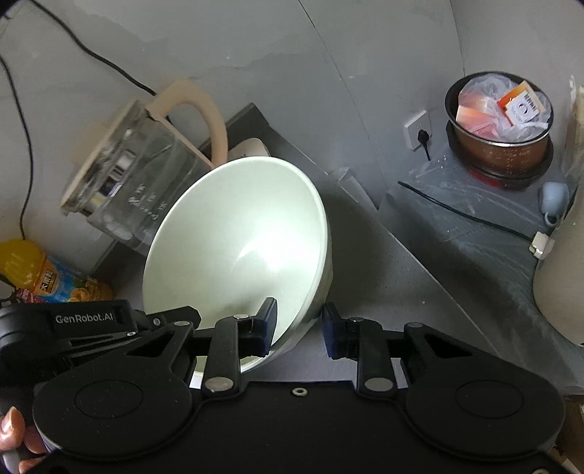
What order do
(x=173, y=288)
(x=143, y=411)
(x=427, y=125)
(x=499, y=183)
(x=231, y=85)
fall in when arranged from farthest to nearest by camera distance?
(x=427, y=125), (x=499, y=183), (x=231, y=85), (x=173, y=288), (x=143, y=411)

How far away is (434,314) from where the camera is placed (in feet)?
0.58

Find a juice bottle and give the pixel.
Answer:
(47,276)

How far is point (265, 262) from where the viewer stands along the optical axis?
0.20m

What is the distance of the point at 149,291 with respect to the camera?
0.17 m

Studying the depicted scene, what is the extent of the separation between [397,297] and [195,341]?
159 mm

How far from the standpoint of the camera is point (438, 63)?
48.1cm

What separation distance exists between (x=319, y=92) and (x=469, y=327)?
0.43 meters

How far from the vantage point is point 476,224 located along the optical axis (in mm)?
411

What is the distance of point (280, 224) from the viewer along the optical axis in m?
0.19

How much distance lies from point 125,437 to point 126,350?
0.04m

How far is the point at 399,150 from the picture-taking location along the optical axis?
2.008ft

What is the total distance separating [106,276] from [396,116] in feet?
2.30

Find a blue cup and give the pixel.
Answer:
(555, 198)

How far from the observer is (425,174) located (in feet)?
1.64

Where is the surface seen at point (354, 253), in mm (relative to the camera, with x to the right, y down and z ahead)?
(46, 9, 234)

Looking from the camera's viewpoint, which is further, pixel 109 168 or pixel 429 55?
pixel 429 55

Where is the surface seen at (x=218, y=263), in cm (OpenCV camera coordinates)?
(-6.5, 1.6, 20.4)

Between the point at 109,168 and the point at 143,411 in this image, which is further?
the point at 109,168
